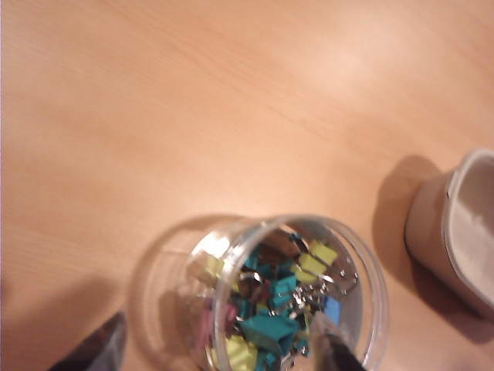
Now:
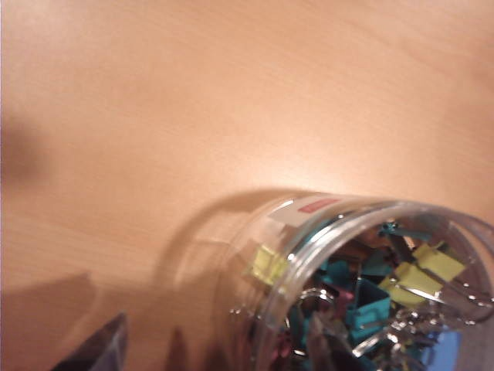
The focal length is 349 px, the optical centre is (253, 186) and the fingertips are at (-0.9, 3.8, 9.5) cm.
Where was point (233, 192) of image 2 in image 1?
[192, 216]
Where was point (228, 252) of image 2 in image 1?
[187, 259]
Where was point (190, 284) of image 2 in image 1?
[159, 285]
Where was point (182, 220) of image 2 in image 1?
[154, 236]
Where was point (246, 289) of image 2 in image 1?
[200, 285]
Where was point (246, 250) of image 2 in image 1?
[199, 257]
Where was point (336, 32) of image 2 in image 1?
[260, 114]
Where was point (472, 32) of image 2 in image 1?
[346, 118]
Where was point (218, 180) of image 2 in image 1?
[180, 207]
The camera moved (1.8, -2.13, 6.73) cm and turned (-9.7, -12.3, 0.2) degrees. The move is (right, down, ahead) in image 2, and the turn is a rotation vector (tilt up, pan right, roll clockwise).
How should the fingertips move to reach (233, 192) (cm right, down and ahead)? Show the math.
Same point in image 1: (192, 216)
Lens distortion: small
With the camera's turn undone = (192, 216) rotated by (9.7, 12.3, -0.2) degrees = (268, 157)
Disparity in x = 268 − 233 = 35 px
Pixels from centre = 268 − 253 = 15 px
Depth = (focal length × move right − pixels from centre × move ahead) / disparity = (349 × 1.8 − 15 × 6.73) / 35 = (628.2 − 100.95) / 35 = 527.25 / 35 = 15.1 cm
Right of the camera = (x − centre x) × depth / focal length = (233 − 253) × 15.1 / 349 = -0.9 cm
Down from the camera = (y − centre y) × depth / focal length = (192 − 186) × 15.1 / 349 = 0.3 cm
Offset = (right, down, depth) − fingertips = (-0.9, 0.3, 15.1) − (-0.9, 3.8, 9.5) = (0.0, -3.5, 5.6) cm
If I closed now, would that point be between the fingertips? no
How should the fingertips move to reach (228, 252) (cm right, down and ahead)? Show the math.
Same point in image 1: (187, 259)
Lens distortion: small
With the camera's turn undone = (187, 259) rotated by (9.7, 12.3, -0.2) degrees = (264, 198)
Disparity in y = 198 − 252 = -54 px
Pixels from centre = 198 − 186 = 12 px
Depth = (focal length × move down − pixels from centre × move ahead) / disparity = (349 × (-2.13) − 12 × 6.73) / (-54) = (-743.37 − 80.76) / (-54) = -824.13 / (-54) = 15.3 cm
Right of the camera = (x − centre x) × depth / focal length = (228 − 253) × 15.3 / 349 = -1.1 cm
Down from the camera = (y − centre y) × depth / focal length = (252 − 186) × 15.3 / 349 = 2.9 cm
Offset = (right, down, depth) − fingertips = (-1.1, 2.9, 15.3) − (-0.9, 3.8, 9.5) = (-0.2, -0.9, 5.8) cm
If I closed now, would that point be between the fingertips? no
